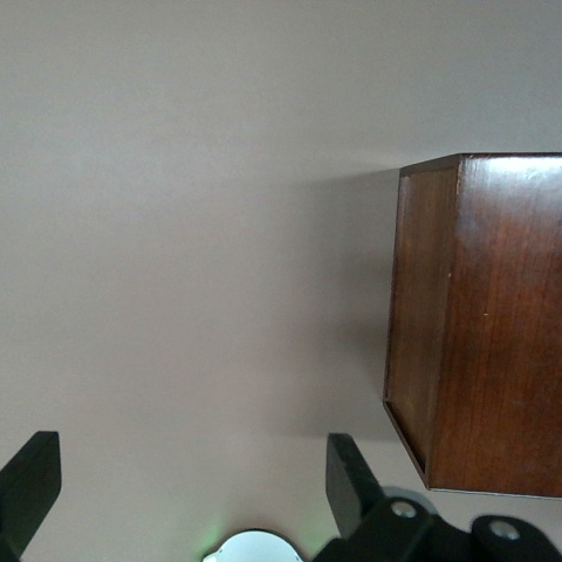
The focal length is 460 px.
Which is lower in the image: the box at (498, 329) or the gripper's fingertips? The gripper's fingertips.
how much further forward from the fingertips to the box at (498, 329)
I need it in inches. 11 inches forward.
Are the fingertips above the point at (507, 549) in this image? Yes.
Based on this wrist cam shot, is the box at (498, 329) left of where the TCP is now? No
